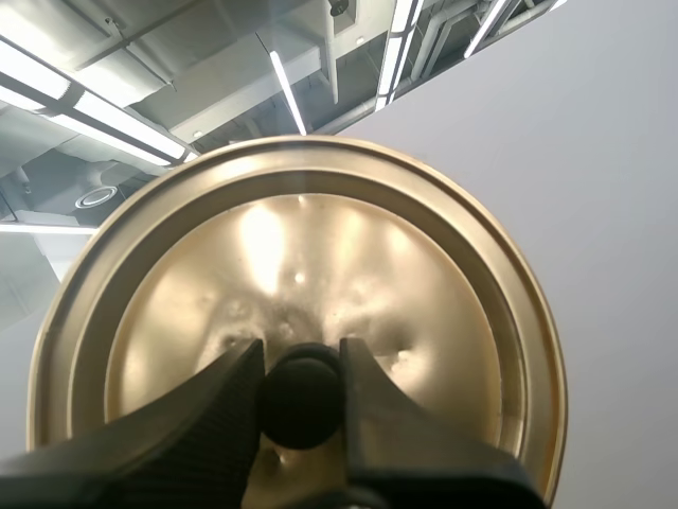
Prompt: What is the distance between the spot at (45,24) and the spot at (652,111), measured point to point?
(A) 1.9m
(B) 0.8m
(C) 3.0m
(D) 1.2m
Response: C

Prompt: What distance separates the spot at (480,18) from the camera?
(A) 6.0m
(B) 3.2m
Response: B

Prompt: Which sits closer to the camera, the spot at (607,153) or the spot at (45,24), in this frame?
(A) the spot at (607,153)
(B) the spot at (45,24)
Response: A

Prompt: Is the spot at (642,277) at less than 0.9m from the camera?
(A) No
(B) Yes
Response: B

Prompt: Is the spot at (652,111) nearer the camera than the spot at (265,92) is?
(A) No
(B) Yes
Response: B

